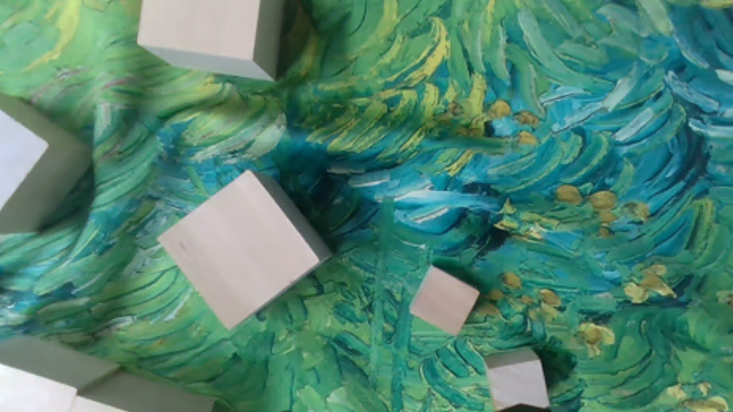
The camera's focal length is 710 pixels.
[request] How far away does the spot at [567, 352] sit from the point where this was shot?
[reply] 0.416m
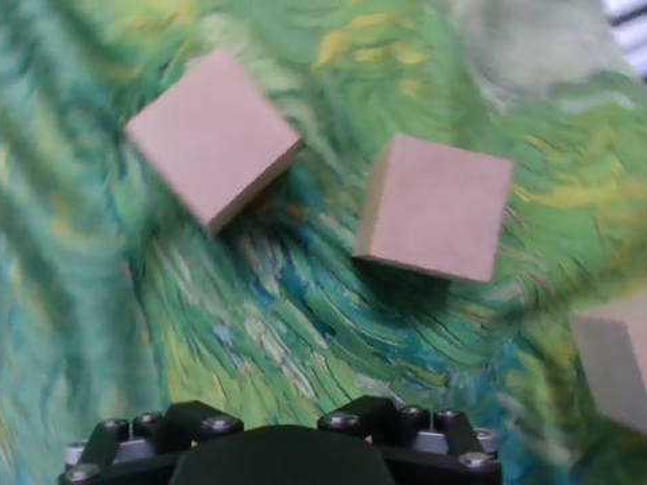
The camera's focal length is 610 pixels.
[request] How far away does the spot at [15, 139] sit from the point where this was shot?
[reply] 0.320m
